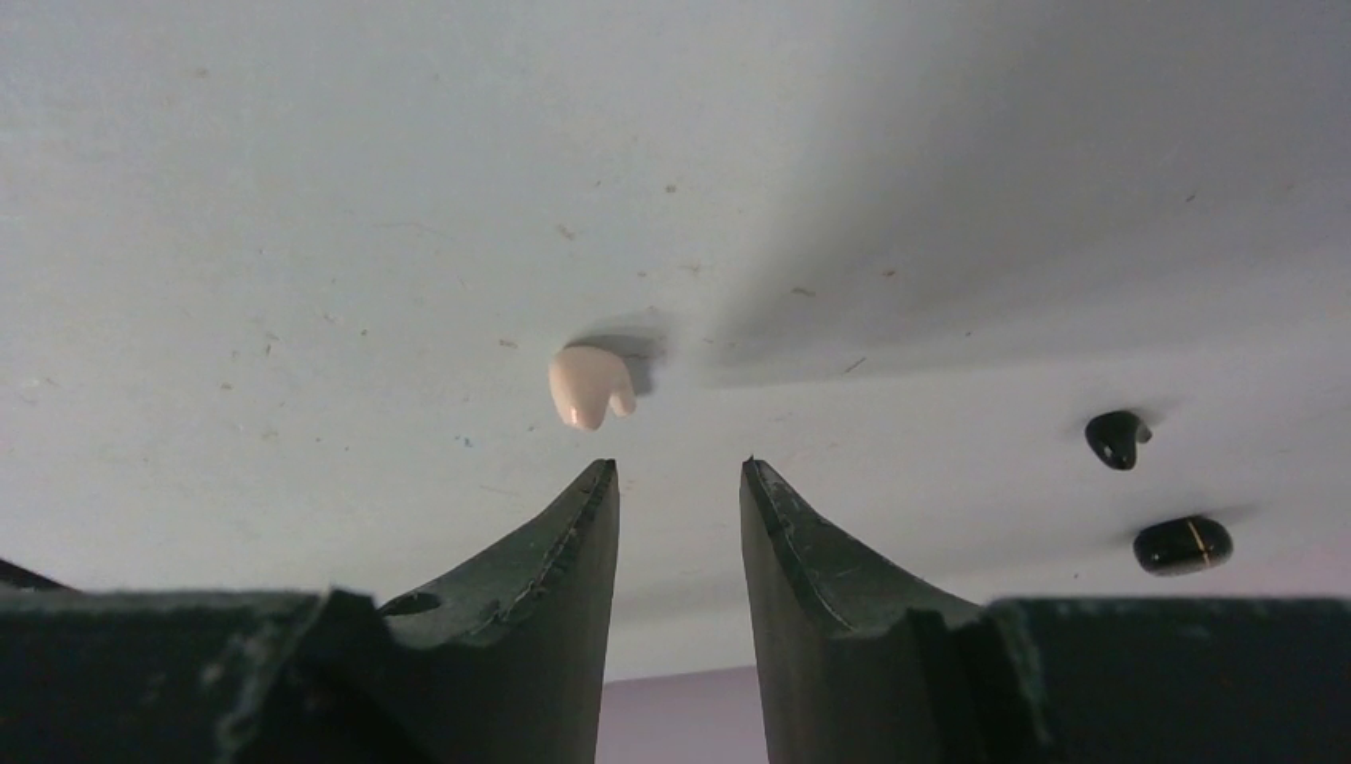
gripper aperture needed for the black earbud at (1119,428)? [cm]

~1.6 centimetres

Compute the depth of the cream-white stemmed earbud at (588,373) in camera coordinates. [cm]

~14.7 centimetres

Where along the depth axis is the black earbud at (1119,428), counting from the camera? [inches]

~8.6 inches

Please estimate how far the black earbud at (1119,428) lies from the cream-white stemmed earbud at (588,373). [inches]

~6.9 inches

